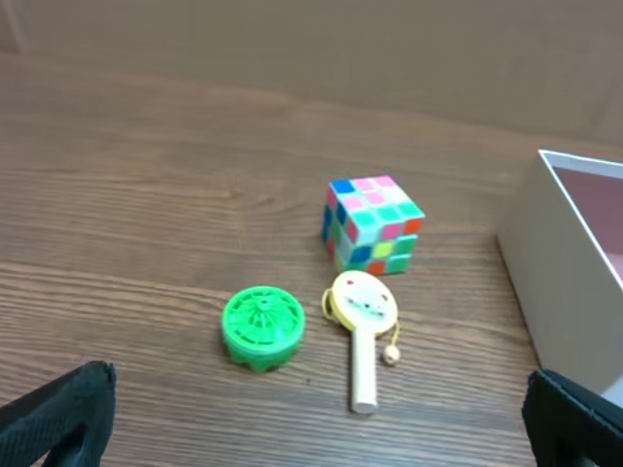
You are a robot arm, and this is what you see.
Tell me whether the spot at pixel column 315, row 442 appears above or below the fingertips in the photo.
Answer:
Below.
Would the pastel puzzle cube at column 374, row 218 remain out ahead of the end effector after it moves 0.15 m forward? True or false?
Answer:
True.
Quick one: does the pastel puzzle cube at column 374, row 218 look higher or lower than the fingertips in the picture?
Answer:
Higher.
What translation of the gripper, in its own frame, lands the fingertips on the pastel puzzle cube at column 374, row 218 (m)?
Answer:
Right 0.038 m, down 0.050 m and forward 0.207 m.
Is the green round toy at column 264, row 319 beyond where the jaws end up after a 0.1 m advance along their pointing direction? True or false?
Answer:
True.
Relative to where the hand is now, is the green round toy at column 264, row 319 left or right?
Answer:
Left.
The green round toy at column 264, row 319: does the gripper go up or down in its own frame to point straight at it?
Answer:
Down.
